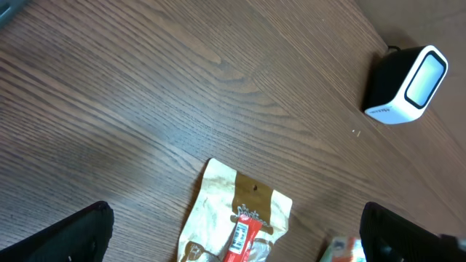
[INFO] finger-to-beige snack bag at pixel [234, 196] gap: 7.7 in
